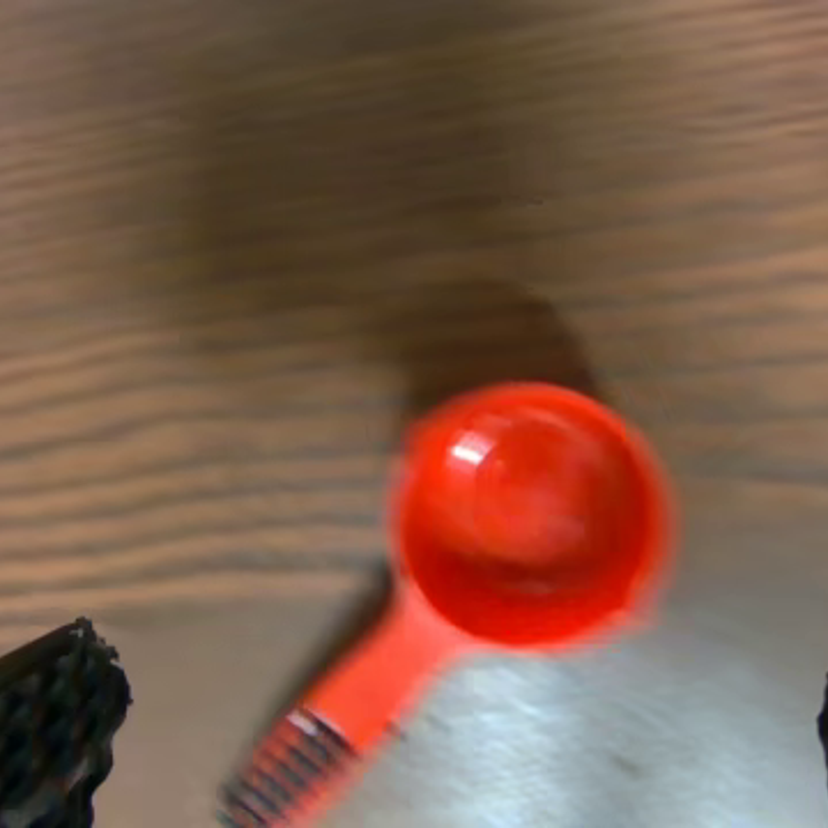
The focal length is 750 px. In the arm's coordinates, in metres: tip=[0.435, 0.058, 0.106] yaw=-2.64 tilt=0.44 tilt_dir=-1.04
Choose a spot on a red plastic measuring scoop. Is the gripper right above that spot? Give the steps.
Red plastic measuring scoop: pixel (532, 520)
Where the gripper would land: (482, 532)
Gap right in the picture ~ 0.014 m
Gap up in the picture ~ 0.003 m
Picture right, in the arm's axes = (cos(yaw), sin(yaw)) = (cos(-2.64), sin(-2.64)) = (-0.877, -0.481)
Picture up, in the arm's axes = (-sin(yaw), cos(yaw)) = (0.481, -0.877)
Move = gap right * picture right + gap up * picture up = 0.014 * (-0.877, -0.481) + 0.003 * (0.481, -0.877) = (-0.011, -0.009) m
New position = tip + move = (0.435, 0.058) + (-0.011, -0.009) = (0.424, 0.049) m
Distance to move = sqrt((-0.011)**2 + (-0.009)**2) = 0.014 m
Lined up (within 0.02 m)? 0.014 < 0.02, so yes
